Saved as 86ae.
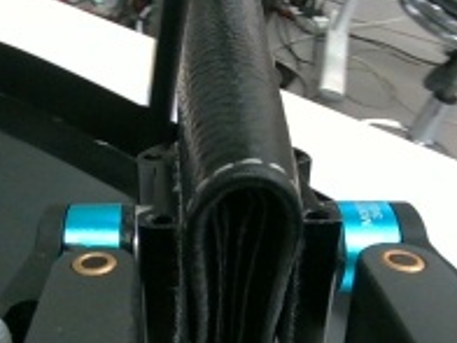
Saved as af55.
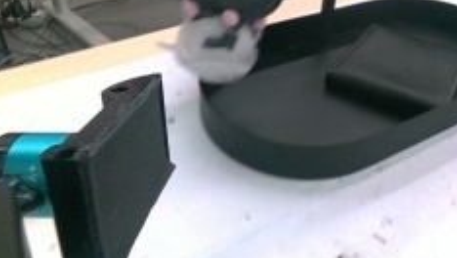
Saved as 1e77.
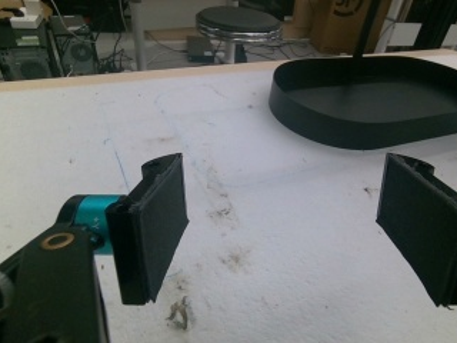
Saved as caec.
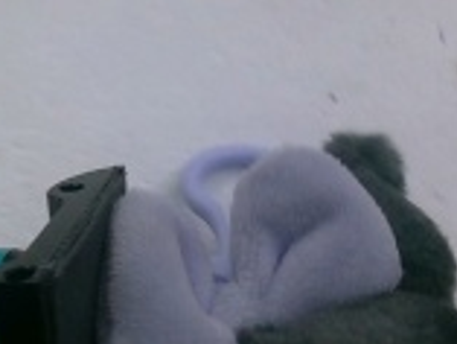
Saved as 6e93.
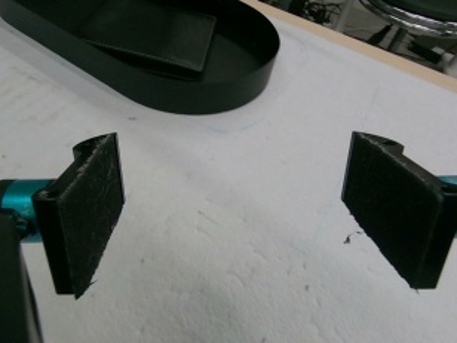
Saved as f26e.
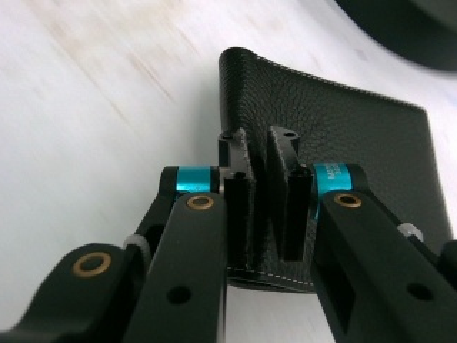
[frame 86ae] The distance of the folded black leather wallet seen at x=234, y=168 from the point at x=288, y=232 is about 1.4 cm.
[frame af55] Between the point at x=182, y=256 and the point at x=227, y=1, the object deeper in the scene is the point at x=227, y=1.
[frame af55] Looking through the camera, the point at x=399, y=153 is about 28.6 cm away.
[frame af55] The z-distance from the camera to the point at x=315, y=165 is 26.2 cm.
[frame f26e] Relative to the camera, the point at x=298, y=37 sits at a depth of 17.3 cm.
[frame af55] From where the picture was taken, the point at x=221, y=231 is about 24.5 cm away.
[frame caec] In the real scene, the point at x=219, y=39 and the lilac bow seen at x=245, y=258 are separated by 7.0 cm, point to point.
